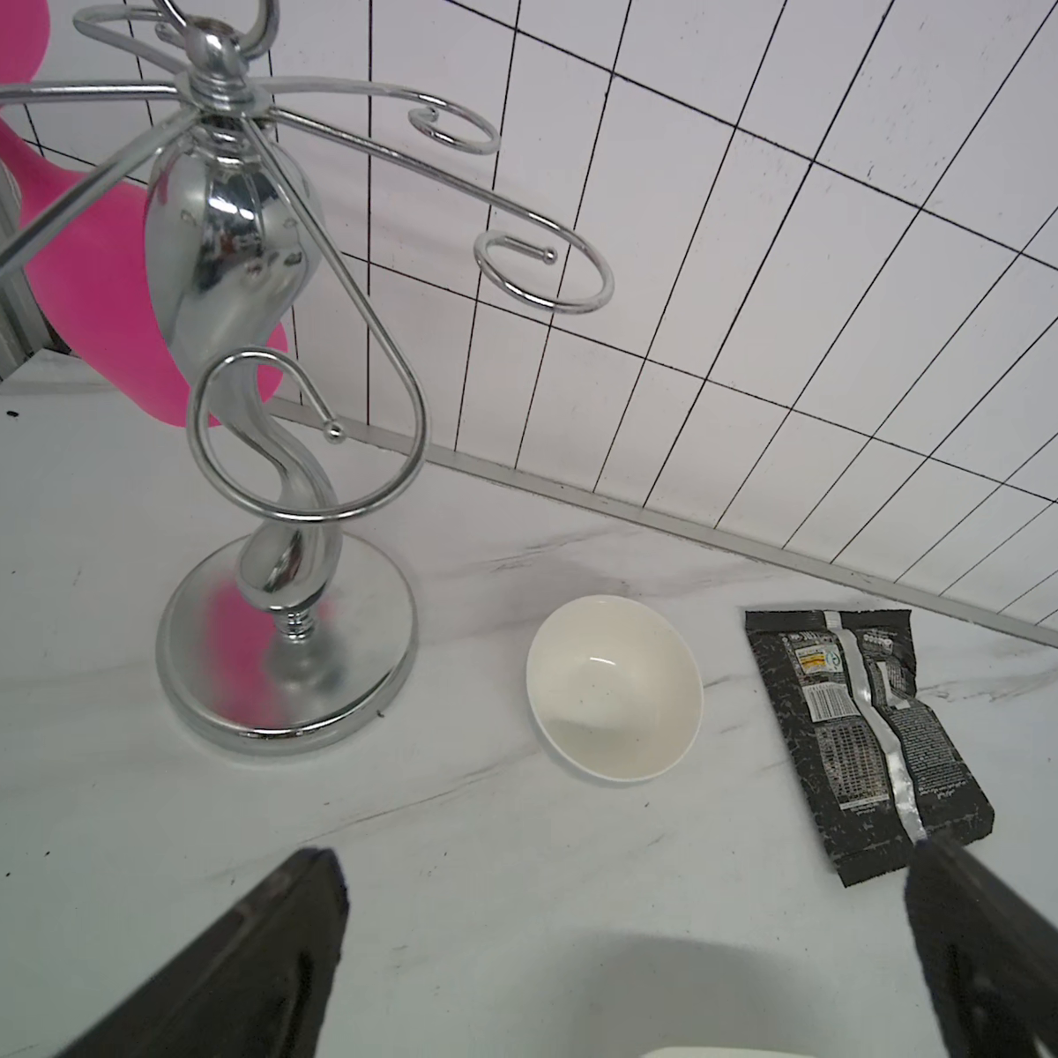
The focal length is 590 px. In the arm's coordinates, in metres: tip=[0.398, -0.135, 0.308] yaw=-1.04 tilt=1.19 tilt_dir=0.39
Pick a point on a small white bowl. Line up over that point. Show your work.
Small white bowl: pixel (611, 666)
Spot straight below the gripper: (422, 1003)
Gap right in the image ≈ 0.093 m
Gap up in the image ≈ 0.182 m
Image right, in the arm's axes = (cos(yaw), sin(yaw)) = (cos(-1.04), sin(-1.04)) = (0.506, -0.862)
Image up, in the arm's axes = (-sin(yaw), cos(yaw)) = (0.862, 0.506)
Move = gap right · image right + gap up · image up = 0.093 · (0.506, -0.862) + 0.182 · (0.862, 0.506) = (0.204, 0.012) m
Target = tip + move = (0.398, -0.135) + (0.204, 0.012) = (0.602, -0.123) m
Distance to move = √(0.204² + 0.012²) = 0.204 m
Lined up before the move (within 0.02 m)? 0.204 ≥ 0.02, so no
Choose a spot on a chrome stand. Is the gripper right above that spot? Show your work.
Chrome stand: pixel (288, 622)
Spot straight below the gripper: (422, 1003)
Gap right in the image ≈ -0.116 m
Gap up in the image ≈ 0.168 m
Image right, in the arm's axes = (cos(yaw), sin(yaw)) = (cos(-1.04), sin(-1.04)) = (0.506, -0.862)
Image up, in the arm's axes = (-sin(yaw), cos(yaw)) = (0.862, 0.506)
Move = gap right · image right + gap up · image up = -0.116 · (0.506, -0.862) + 0.168 · (0.862, 0.506) = (0.086, 0.185) m
Target = tip + move = (0.398, -0.135) + (0.086, 0.185) = (0.484, 0.050) m
Distance to move = √(0.086² + 0.185²) = 0.204 m
Lined up (within 0.02 m)? 0.204 ≥ 0.02, so no
